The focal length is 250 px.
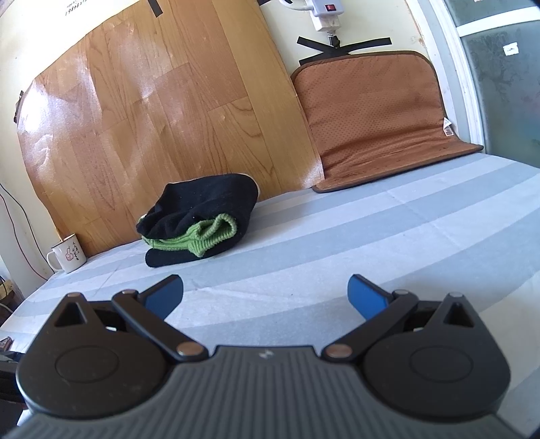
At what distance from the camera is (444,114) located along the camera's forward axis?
0.448m

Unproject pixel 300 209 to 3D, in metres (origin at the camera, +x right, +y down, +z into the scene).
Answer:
(0.053, -0.013, 0.374)

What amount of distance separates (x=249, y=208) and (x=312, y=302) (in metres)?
0.192

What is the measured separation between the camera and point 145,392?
0.039 meters

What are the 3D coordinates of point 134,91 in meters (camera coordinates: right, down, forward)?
(-0.283, -0.273, 0.442)

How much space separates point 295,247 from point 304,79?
348mm

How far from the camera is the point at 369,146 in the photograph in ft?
1.552

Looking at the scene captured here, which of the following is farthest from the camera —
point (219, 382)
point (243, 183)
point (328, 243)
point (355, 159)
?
point (355, 159)

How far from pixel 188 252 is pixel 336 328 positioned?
0.772ft

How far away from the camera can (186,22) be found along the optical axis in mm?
388

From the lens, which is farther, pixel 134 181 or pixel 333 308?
pixel 134 181

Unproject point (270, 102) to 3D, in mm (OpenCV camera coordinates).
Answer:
(10, -220, 448)

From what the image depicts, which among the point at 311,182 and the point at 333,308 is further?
the point at 311,182

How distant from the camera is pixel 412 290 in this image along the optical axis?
0.486 feet

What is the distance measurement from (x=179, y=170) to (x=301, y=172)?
0.254m

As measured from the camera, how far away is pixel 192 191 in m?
0.412

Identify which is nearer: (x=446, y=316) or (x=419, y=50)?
(x=446, y=316)

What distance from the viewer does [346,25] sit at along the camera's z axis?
0.402 m

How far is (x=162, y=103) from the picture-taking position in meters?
0.455

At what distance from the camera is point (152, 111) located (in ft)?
1.512

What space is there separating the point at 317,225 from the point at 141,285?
0.243 m

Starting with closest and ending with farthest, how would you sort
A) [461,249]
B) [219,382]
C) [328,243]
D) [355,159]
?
1. [219,382]
2. [461,249]
3. [328,243]
4. [355,159]

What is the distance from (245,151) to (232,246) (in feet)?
0.785
